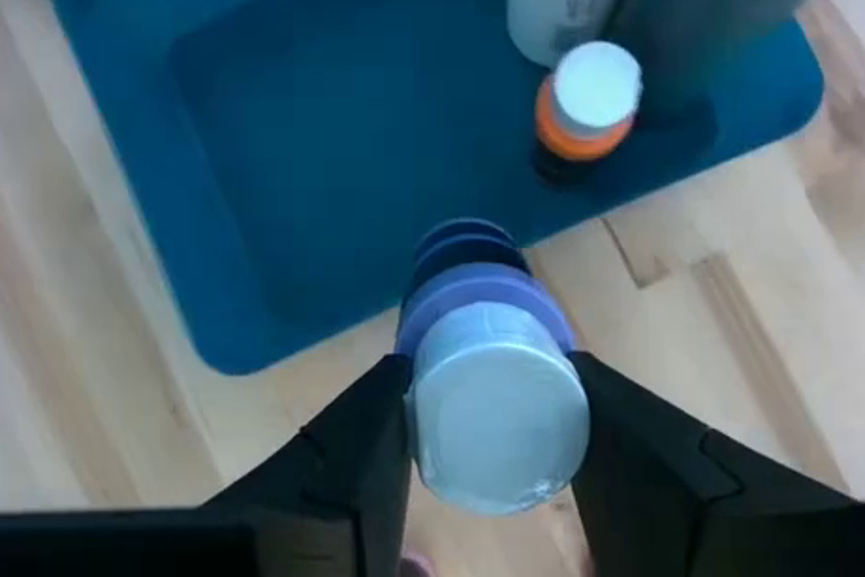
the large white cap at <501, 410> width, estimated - 2.5 centimeters
